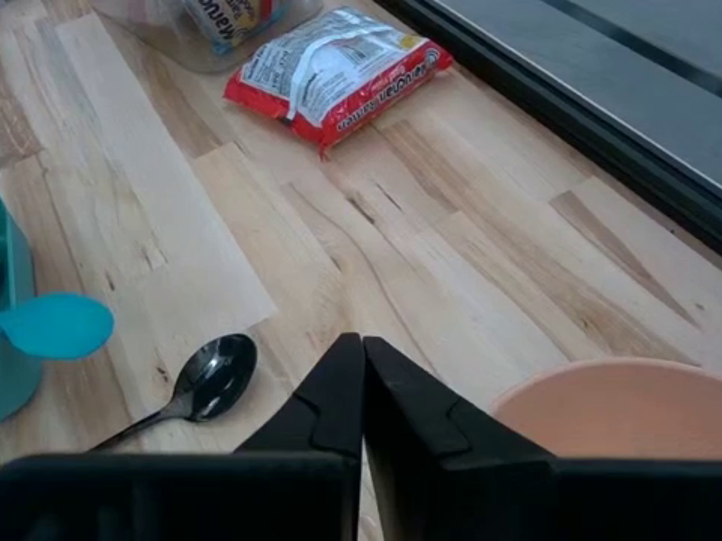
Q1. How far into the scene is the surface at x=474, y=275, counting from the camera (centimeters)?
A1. Roughly 29.0 centimeters.

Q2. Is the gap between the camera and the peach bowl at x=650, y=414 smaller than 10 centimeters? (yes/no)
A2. no

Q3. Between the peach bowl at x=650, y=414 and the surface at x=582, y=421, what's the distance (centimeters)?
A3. About 2.3 centimeters, straight-line.

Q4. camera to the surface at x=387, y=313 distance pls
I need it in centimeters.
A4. I'd say 27.8 centimeters.

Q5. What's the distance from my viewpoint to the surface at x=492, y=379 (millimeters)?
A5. Its depth is about 256 millimeters.

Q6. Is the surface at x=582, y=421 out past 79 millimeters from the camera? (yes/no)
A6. yes

